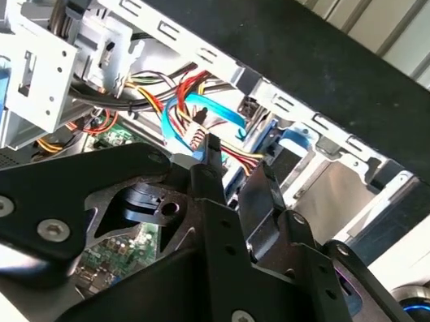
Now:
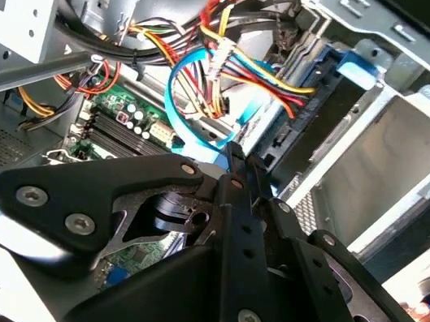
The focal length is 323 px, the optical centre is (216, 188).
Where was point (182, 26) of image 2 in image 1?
[169, 76]
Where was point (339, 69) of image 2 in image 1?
[280, 142]
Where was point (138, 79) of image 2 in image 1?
[135, 118]
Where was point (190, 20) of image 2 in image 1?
[176, 71]
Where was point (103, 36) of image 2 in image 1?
[103, 90]
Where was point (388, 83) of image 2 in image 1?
[318, 151]
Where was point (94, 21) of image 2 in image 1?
[96, 78]
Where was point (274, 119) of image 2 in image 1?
[236, 175]
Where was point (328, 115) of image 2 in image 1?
[277, 172]
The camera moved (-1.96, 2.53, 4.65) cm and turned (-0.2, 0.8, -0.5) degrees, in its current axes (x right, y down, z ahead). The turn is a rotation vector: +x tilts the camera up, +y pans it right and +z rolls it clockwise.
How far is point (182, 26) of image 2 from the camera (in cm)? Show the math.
Same point in image 1: (169, 76)
Lens distortion: small
Without the rotation = (169, 76) rotated by (0.2, -0.8, 0.5) degrees = (165, 74)
Shift in y = 74 − 26 = 48 px
Pixels from centre = 74 − 188 = -114 px
Depth = (focal length × move down − pixels from centre × move ahead) / shift = (323 × 2.53 − (-114) × 4.65) / 48 = (817.19 − (-530.1)) / 48 = 1347.29 / 48 = 28.1 cm
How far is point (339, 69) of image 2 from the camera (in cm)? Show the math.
Same point in image 1: (280, 142)
Lens distortion: small
Without the rotation = (280, 142) rotated by (0.2, -0.8, 0.5) degrees = (276, 142)
Shift in y = 142 − 69 = 73 px
Pixels from centre = 142 − 188 = -46 px
Depth = (focal length × move down − pixels from centre × move ahead) / shift = (323 × 2.53 − (-46) × 4.65) / 73 = (817.19 − (-213.9)) / 73 = 1031.09 / 73 = 14.1 cm
